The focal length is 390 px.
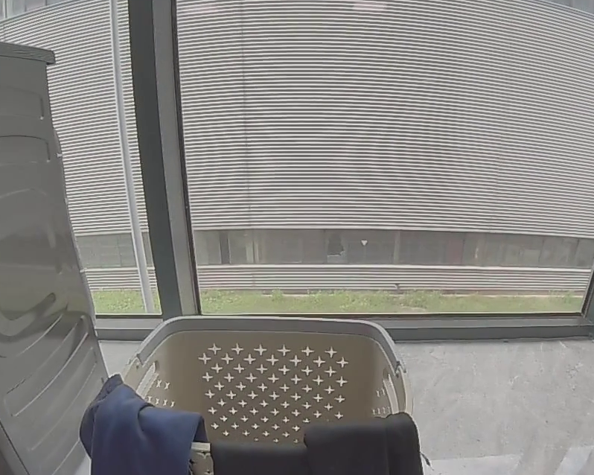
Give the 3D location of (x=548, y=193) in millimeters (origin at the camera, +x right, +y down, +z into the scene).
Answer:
(811, -169, 1149)

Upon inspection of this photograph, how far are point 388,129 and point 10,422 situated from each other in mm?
1118

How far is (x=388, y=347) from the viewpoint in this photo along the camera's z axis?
54.0 cm

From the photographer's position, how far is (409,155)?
3.674 ft

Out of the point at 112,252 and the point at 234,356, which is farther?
the point at 112,252

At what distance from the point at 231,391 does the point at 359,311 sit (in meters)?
0.692

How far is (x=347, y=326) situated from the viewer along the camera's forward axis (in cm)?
60.8

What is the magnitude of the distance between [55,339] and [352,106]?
0.932 meters

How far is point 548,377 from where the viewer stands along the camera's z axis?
983mm

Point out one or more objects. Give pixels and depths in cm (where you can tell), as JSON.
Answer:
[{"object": "laundry basket", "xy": [275, 336], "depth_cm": 62.3}, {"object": "window", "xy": [408, 36]}]

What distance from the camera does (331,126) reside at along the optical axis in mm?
1095

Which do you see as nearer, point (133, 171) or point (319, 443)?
point (319, 443)

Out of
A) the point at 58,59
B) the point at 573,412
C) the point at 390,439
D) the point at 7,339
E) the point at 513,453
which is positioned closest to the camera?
the point at 390,439

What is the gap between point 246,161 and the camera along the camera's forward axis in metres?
1.122

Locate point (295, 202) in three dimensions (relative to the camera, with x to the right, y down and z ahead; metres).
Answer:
(-0.003, -0.105, 1.158)

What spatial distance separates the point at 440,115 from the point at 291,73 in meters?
0.434

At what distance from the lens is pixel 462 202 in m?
1.160

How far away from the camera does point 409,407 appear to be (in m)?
0.408
